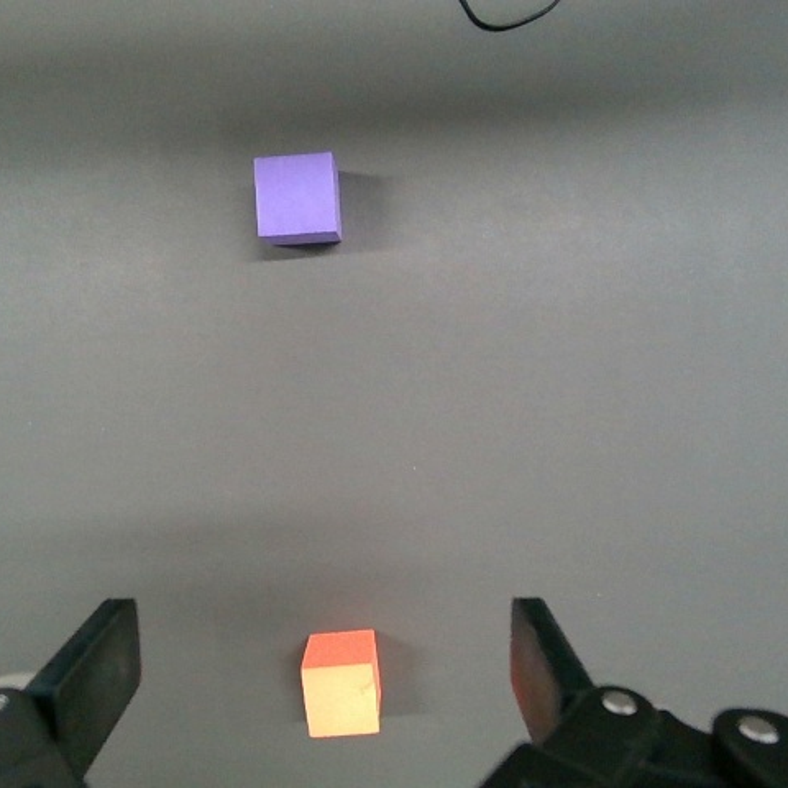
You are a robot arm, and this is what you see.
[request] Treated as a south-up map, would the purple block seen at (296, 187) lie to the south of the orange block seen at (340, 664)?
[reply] yes
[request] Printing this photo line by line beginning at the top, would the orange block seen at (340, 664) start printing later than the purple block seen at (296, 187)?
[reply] yes
